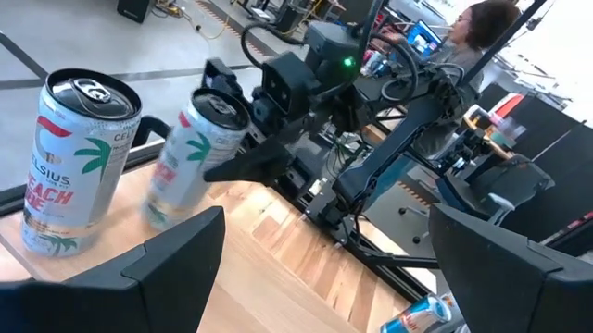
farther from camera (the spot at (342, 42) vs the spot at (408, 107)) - the spot at (408, 107)
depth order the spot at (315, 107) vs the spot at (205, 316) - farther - the spot at (315, 107)
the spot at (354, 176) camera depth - 68.5 centimetres
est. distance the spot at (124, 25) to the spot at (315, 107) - 331.9 centimetres
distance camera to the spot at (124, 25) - 287.8 centimetres
